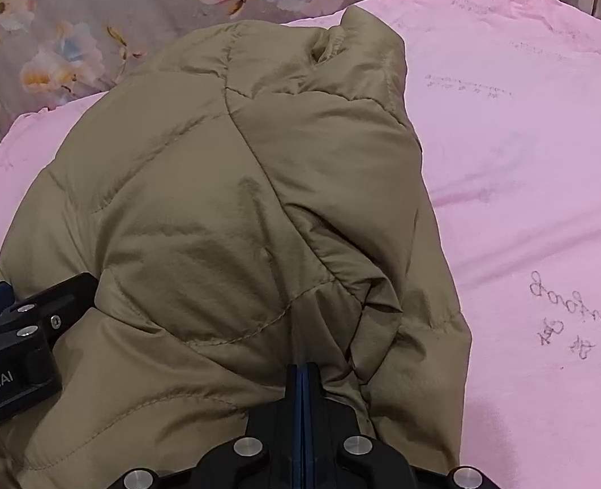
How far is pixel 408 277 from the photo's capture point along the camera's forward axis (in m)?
0.10

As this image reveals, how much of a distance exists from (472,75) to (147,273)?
373 millimetres

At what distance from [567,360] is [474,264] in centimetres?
6.5

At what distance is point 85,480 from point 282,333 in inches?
3.06

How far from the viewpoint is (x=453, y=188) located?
0.641ft

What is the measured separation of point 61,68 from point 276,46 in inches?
34.00

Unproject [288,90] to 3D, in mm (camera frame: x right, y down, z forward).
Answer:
(-5, -60, 127)

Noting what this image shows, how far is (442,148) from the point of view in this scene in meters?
0.23

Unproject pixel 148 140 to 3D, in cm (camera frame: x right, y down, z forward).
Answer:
(-6.2, -4.4, 13.2)

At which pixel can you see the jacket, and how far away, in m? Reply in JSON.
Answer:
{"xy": [244, 205], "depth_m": 0.103}

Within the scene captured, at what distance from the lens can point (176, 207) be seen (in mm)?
108

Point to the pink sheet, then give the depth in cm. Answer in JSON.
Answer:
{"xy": [584, 194], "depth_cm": 16.5}

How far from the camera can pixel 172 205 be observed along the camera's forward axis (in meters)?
0.11

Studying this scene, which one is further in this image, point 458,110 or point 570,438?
point 458,110

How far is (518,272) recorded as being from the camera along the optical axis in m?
0.14

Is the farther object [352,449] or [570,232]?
[570,232]

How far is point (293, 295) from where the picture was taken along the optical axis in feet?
0.32

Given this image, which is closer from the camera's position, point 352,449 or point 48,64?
point 352,449

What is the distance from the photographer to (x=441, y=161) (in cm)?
21.6
